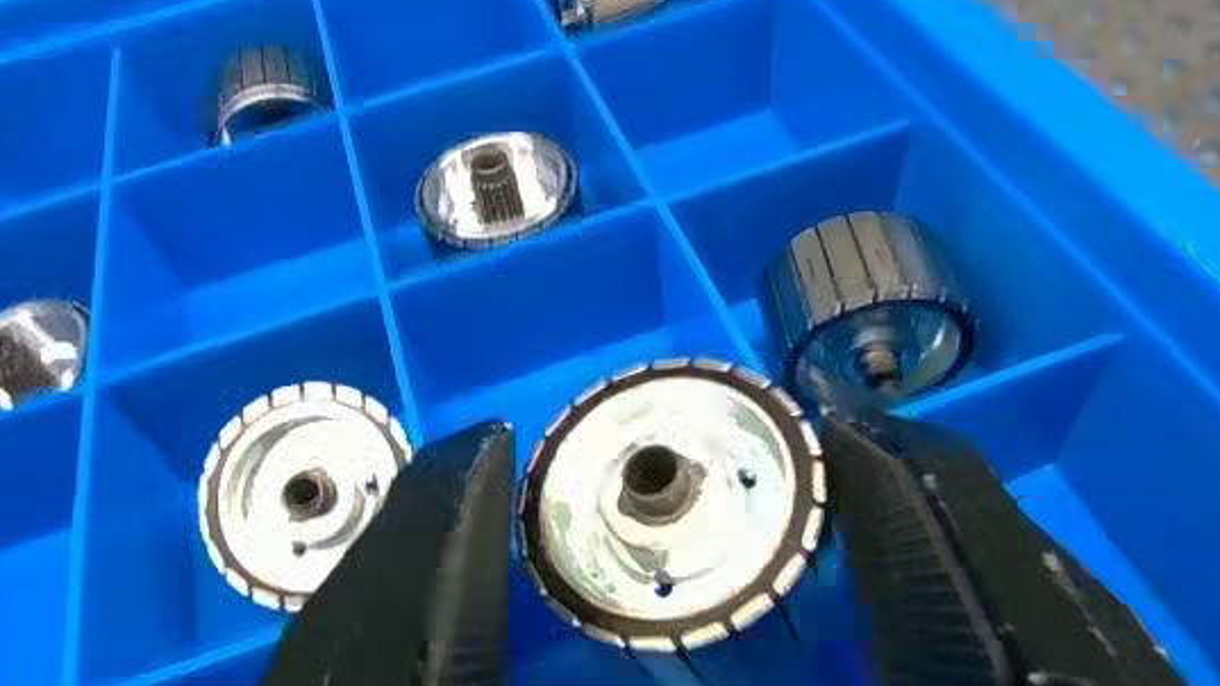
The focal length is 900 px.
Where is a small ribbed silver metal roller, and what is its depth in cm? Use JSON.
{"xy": [866, 300], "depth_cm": 14.6}
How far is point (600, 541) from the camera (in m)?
0.12
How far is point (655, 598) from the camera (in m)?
0.11
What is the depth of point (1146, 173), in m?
0.13
